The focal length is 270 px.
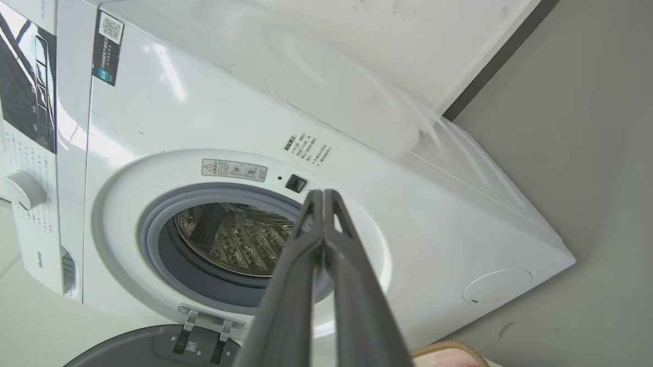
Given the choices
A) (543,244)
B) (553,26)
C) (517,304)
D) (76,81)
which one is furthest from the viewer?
(553,26)

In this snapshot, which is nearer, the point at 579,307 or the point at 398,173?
the point at 398,173

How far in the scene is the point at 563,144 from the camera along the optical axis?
22.02 inches

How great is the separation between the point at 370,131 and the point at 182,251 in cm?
44.8

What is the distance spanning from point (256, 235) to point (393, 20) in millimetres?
759

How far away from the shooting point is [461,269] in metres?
0.43

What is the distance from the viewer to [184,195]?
0.37m

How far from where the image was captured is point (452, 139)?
24.76 inches

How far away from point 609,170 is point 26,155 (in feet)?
2.95

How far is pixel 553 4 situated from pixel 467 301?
812 mm

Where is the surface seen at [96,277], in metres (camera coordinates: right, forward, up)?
(-0.423, 0.474, -0.174)

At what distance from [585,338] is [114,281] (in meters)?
0.79

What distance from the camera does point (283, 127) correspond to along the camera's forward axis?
0.948 ft

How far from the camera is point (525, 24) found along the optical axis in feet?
2.42

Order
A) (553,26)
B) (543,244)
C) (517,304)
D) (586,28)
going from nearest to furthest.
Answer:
(543,244) < (517,304) < (586,28) < (553,26)

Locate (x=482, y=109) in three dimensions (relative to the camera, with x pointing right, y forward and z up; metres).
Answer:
(0.474, 0.829, 0.226)

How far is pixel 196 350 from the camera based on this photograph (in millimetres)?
522

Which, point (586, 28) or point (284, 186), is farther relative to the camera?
point (586, 28)

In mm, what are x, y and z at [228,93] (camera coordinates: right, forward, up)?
(-98, 267, 90)

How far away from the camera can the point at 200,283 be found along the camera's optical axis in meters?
0.54

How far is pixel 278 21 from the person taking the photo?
58.5 centimetres

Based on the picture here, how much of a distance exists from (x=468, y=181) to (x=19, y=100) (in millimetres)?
602

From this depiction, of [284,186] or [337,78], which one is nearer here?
[284,186]
